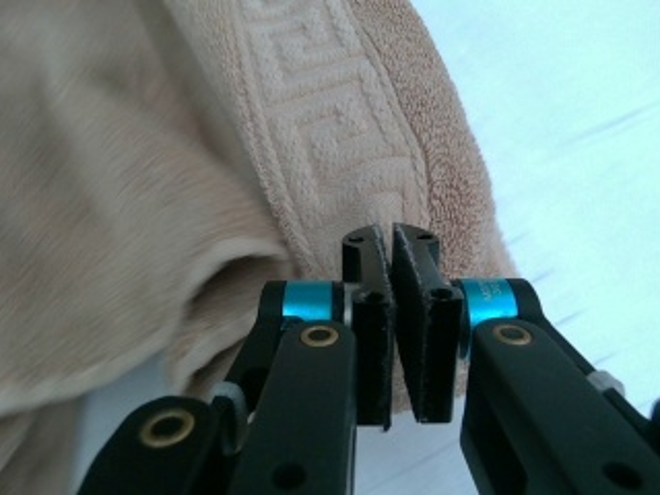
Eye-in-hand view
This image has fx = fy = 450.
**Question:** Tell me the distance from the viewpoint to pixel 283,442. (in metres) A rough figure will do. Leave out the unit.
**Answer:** 0.05

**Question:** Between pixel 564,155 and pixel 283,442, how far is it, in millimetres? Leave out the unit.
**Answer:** 212

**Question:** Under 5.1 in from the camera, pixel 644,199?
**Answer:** No.

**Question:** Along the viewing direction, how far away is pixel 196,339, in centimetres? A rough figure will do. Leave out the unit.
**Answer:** 11

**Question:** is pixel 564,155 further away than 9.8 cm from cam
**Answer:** Yes.

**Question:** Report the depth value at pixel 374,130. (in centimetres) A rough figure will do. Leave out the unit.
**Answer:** 14

